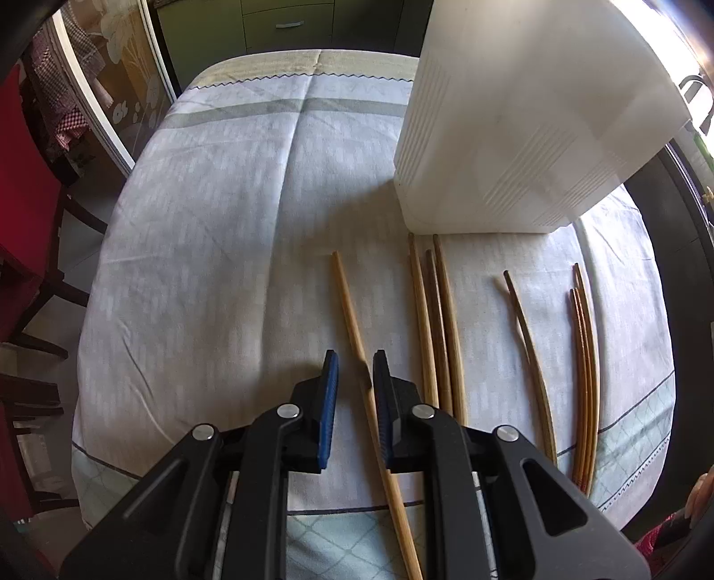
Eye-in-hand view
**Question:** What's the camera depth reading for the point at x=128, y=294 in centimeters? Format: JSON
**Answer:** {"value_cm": 12.9}

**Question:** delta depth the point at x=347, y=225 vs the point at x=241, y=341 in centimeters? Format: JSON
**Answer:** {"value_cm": 2.5}

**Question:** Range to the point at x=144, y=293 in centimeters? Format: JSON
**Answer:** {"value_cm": 13.1}

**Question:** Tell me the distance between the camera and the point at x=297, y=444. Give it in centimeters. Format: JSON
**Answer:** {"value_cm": 6.8}

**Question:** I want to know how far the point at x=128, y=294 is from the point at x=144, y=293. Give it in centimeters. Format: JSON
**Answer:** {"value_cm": 1.5}

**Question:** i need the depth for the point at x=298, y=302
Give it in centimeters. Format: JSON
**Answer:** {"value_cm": 13.9}

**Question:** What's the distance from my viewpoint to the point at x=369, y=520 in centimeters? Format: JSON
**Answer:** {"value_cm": 10.7}

